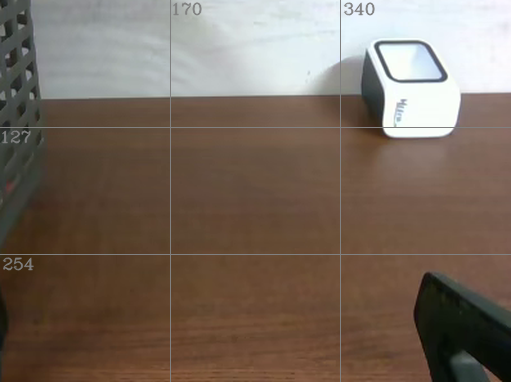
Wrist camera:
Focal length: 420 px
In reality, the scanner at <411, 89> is 4.8 in wide.
